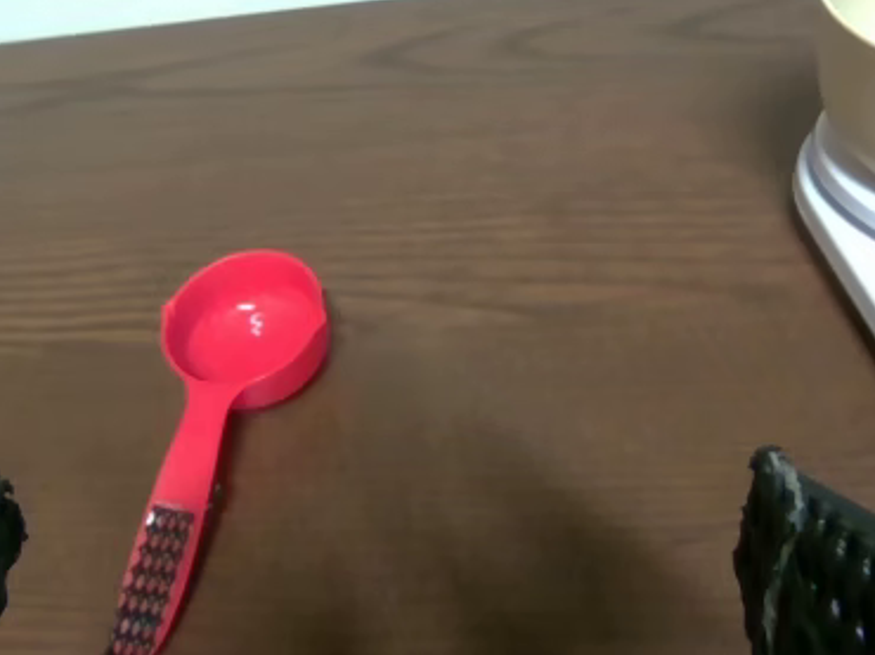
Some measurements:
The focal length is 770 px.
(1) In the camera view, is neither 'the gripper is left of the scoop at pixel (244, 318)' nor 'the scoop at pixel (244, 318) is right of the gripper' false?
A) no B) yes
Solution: A)
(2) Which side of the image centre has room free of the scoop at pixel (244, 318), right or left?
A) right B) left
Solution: A)
